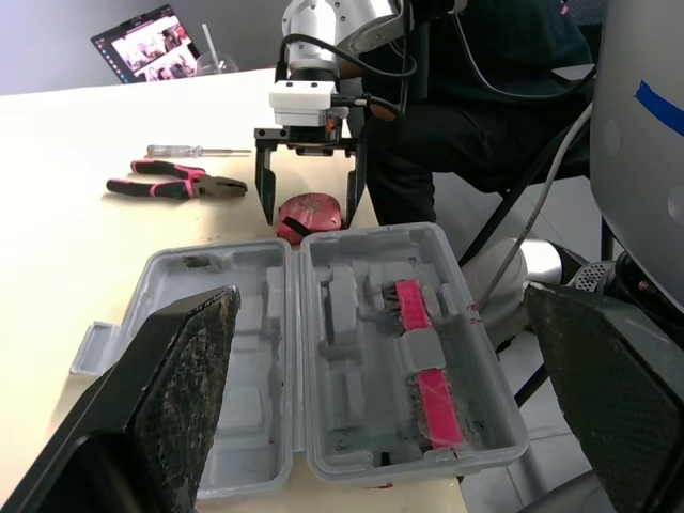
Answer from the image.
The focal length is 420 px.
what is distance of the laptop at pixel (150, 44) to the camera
From where the picture was taken, the laptop at pixel (150, 44) is about 0.917 m away.

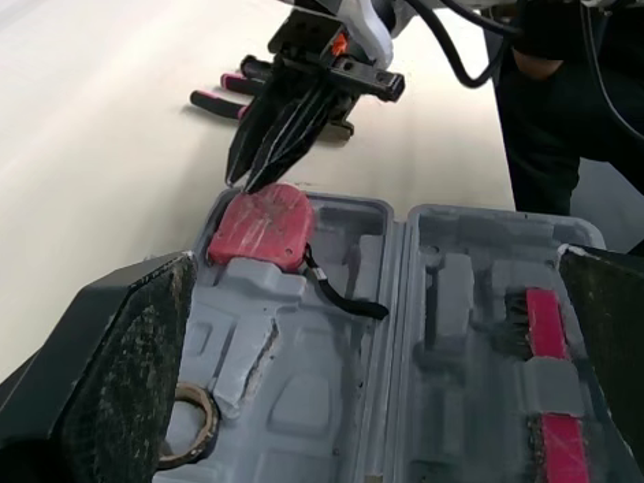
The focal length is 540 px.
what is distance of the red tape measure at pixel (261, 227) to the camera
From where the picture was taken, the red tape measure at pixel (261, 227) is about 0.328 m away.

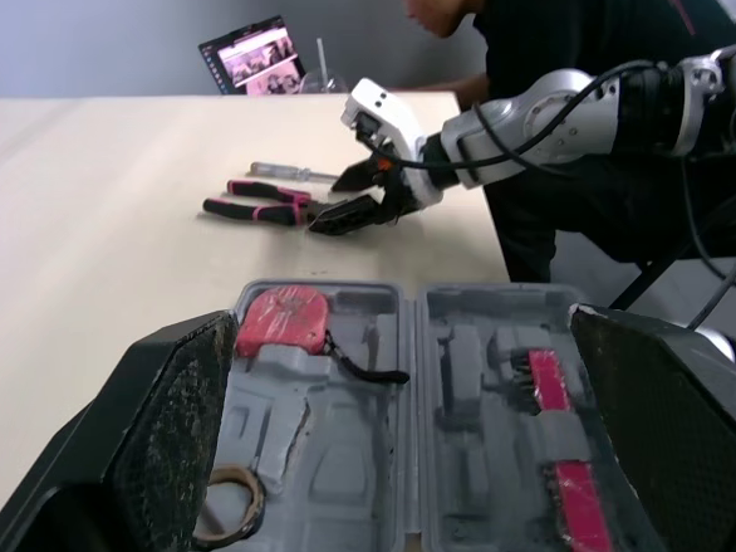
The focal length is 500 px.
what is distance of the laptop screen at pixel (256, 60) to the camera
From where the picture was taken, the laptop screen at pixel (256, 60) is about 1.029 m away.

